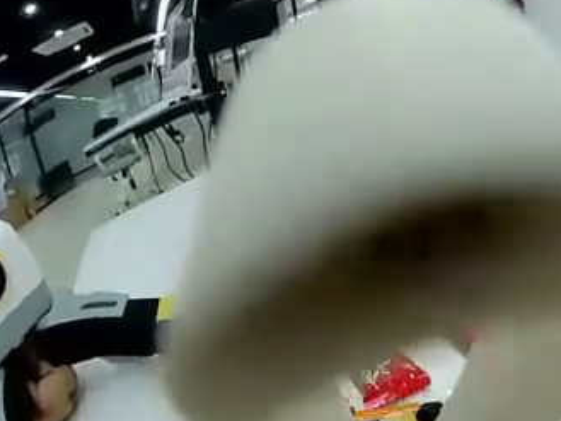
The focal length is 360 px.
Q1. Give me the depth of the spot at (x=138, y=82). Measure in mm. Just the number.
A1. 4903

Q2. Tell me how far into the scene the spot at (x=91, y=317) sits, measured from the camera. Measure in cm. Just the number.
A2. 19.5

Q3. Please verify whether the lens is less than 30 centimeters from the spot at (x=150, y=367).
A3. Yes.

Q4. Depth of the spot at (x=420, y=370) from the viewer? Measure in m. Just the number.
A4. 0.141

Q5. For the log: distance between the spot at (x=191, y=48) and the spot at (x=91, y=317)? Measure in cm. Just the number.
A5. 61.1

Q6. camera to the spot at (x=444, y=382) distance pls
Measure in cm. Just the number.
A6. 13.4

